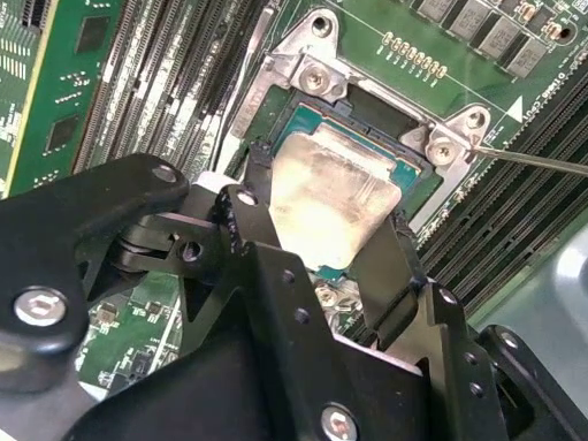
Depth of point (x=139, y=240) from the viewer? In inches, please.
3.9

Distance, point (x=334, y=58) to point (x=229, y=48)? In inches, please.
1.2

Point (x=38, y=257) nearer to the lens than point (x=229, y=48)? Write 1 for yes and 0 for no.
1

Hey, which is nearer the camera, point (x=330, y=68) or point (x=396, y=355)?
point (x=396, y=355)

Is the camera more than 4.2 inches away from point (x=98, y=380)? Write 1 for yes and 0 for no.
1

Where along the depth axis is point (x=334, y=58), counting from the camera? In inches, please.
5.1

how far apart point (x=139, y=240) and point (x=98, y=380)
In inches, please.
5.8

